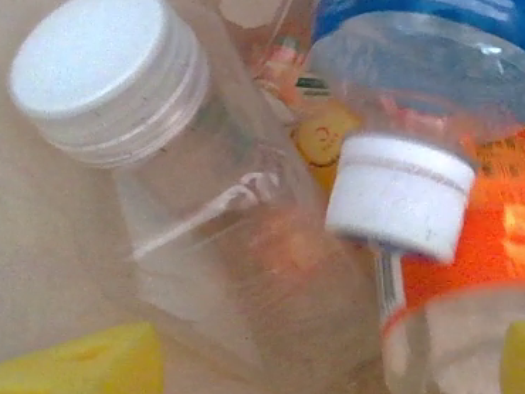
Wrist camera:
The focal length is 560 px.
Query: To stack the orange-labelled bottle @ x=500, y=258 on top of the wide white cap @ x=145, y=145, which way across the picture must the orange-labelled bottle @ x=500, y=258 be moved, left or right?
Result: Left.
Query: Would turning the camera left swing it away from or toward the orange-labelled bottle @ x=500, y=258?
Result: Away from.
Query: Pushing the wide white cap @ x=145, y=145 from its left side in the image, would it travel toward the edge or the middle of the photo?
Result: The middle.
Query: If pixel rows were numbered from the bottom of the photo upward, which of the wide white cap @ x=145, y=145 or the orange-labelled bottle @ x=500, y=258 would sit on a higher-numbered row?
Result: The wide white cap.
